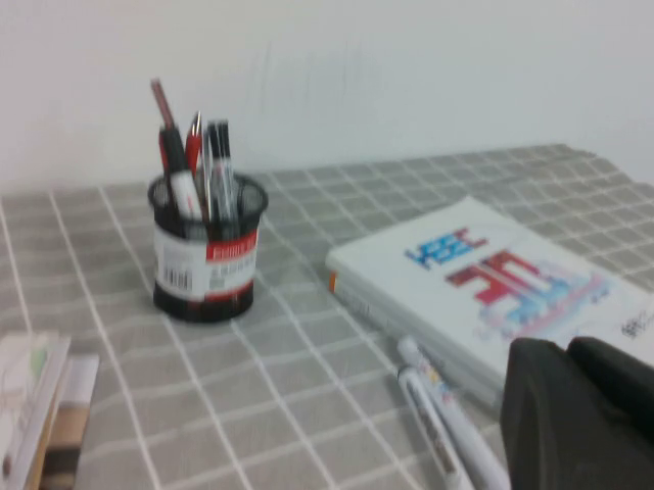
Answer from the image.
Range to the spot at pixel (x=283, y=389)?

The spot at pixel (x=283, y=389) appears at a camera distance of 0.442 m.

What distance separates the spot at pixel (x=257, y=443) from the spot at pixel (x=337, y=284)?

Measured point to point, the spot at pixel (x=257, y=443) and the spot at pixel (x=337, y=284) are 0.182 m apart.

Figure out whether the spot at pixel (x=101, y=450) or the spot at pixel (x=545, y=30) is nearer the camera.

In this photo, of the spot at pixel (x=545, y=30) and the spot at pixel (x=101, y=450), the one closer to the camera is the spot at pixel (x=101, y=450).

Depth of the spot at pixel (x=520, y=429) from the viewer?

From the lens, the spot at pixel (x=520, y=429) is about 0.107 m away.

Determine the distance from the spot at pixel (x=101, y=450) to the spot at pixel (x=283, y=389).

In the real scene, the spot at pixel (x=101, y=450) and the spot at pixel (x=283, y=389) are separated by 0.126 m, point to point.

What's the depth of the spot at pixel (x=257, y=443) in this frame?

The distance from the camera to the spot at pixel (x=257, y=443) is 0.398 m.

